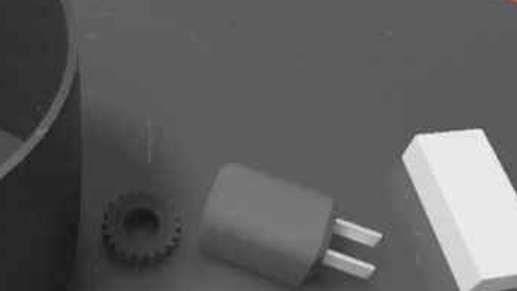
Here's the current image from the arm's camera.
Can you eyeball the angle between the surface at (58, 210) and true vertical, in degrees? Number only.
1
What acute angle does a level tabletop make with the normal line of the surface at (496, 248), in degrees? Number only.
90
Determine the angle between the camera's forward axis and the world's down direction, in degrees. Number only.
39
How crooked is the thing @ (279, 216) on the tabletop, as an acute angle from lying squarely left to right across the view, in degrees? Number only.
16
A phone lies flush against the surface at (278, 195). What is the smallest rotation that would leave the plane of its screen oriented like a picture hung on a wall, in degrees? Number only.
89
